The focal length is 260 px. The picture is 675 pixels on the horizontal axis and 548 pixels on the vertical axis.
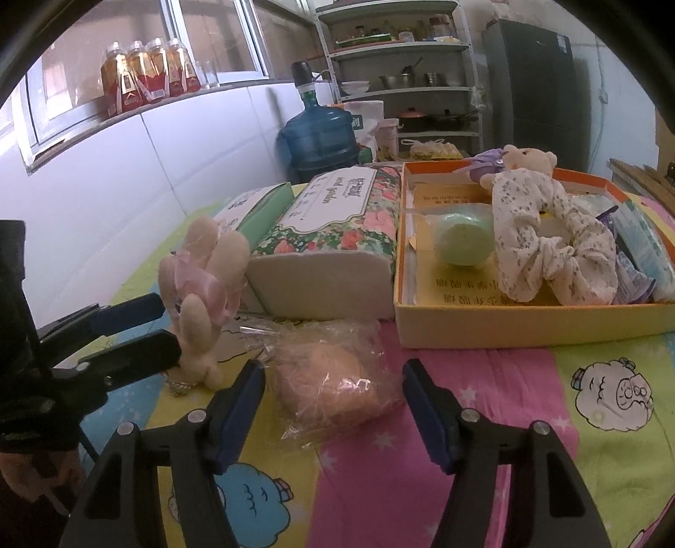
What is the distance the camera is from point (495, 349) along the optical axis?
121mm

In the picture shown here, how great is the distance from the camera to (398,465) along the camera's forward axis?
0.09 meters

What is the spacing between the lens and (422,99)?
1.68 m

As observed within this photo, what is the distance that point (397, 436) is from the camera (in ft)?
0.34

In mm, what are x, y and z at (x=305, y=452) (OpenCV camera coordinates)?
(-15, 86, 105)

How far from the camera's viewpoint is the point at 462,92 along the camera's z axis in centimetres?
154.8

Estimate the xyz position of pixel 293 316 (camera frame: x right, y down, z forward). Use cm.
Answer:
(-2.9, 2.8, 17.2)

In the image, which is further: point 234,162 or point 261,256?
point 234,162

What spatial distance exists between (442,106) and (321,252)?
2224 millimetres

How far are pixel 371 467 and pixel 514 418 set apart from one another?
7.2 centimetres

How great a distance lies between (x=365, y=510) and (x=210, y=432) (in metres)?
0.07

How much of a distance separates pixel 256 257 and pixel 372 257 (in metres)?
0.07

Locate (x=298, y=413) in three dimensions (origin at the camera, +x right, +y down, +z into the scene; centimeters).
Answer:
(-1.5, 5.3, 8.9)

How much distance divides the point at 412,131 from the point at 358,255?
1964mm

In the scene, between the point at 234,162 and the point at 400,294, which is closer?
the point at 400,294

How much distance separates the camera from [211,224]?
0.14 metres

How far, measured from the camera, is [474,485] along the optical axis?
40 millimetres

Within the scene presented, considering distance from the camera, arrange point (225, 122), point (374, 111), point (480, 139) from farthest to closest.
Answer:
point (480, 139) > point (374, 111) > point (225, 122)

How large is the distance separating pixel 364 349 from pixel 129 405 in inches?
7.72

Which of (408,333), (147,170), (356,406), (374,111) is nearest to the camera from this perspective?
(356,406)

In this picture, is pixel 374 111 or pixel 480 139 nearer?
pixel 374 111

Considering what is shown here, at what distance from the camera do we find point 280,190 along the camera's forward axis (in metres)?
0.20

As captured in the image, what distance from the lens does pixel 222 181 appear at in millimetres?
605
